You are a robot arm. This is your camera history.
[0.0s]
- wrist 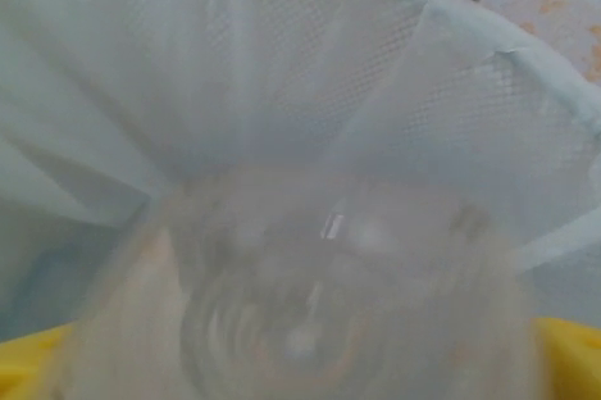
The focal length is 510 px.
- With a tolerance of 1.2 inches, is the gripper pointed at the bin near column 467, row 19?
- no
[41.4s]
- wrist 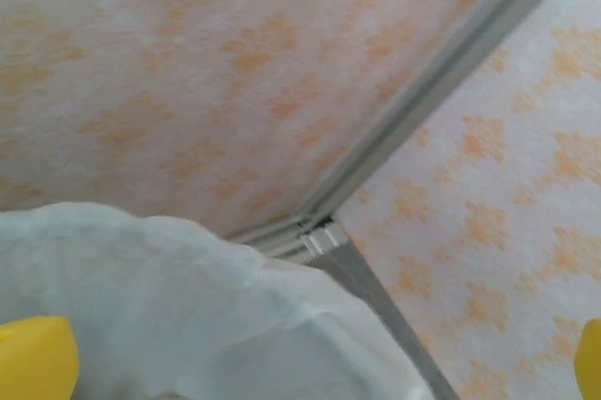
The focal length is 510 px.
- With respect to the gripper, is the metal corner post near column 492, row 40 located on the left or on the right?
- The metal corner post near column 492, row 40 lies to the gripper's right.
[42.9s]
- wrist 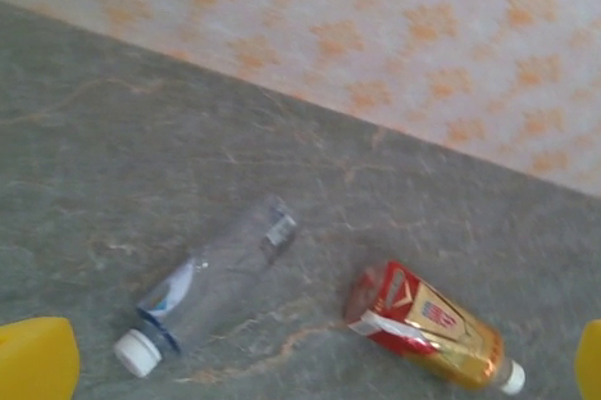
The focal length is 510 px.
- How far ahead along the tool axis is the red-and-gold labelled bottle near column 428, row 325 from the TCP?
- Measured along the approach axis, the fingertips are short of the red-and-gold labelled bottle near column 428, row 325 by 10.7 inches.
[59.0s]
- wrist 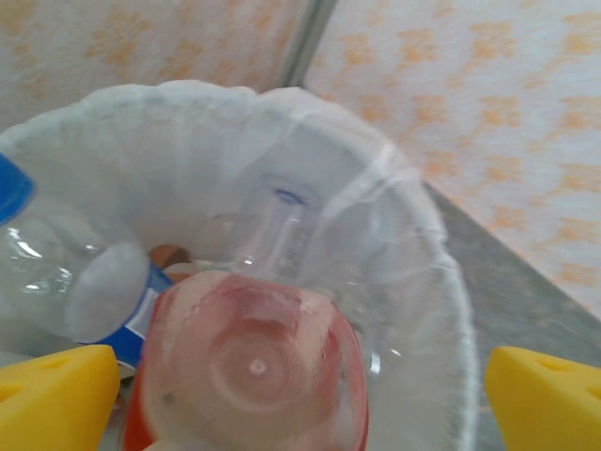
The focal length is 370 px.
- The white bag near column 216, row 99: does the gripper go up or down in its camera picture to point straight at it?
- To point right at the white bag near column 216, row 99, the image-frame shift for the gripper is up.
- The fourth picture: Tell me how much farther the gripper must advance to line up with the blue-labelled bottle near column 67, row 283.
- In the gripper's forward direction, the gap from the tips to the blue-labelled bottle near column 67, row 283 measures 3.4 inches.
